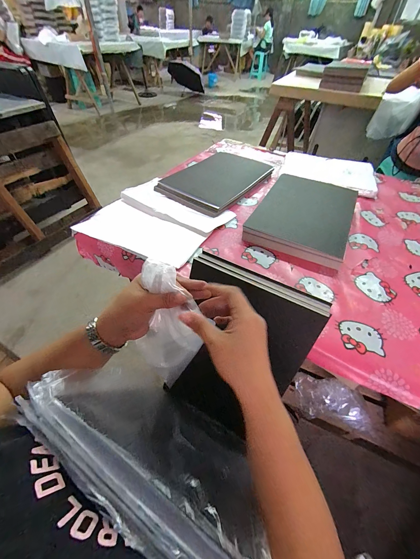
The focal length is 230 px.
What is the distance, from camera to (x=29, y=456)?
0.749 ft

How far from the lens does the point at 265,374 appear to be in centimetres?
25.3

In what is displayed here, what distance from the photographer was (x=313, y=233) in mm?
601

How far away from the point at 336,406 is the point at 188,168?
1.020 meters

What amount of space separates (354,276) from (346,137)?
61.94 inches

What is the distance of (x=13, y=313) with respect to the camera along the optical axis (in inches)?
52.01

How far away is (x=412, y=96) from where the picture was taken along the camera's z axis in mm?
1217

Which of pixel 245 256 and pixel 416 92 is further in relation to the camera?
pixel 416 92

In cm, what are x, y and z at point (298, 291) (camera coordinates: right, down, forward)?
(15.5, 2.1, 40.6)

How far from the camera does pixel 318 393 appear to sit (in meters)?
0.820

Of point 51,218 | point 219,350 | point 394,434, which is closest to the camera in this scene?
point 219,350

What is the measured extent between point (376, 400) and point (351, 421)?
0.607ft

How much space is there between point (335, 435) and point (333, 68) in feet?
6.628

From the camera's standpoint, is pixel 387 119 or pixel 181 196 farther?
pixel 387 119

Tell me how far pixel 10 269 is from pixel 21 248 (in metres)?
0.144

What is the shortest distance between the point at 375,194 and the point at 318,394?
71.8cm

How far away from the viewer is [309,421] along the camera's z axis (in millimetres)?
945

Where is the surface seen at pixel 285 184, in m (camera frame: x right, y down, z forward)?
(0.249, -0.314, 0.767)

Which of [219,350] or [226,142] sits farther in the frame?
[226,142]

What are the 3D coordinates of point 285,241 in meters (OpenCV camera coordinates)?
(0.192, -0.096, 0.591)

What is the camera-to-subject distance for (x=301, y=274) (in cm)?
54.9

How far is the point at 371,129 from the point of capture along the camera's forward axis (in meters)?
1.450

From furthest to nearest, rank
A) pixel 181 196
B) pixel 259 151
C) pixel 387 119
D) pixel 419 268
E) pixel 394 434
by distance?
pixel 387 119
pixel 259 151
pixel 394 434
pixel 181 196
pixel 419 268
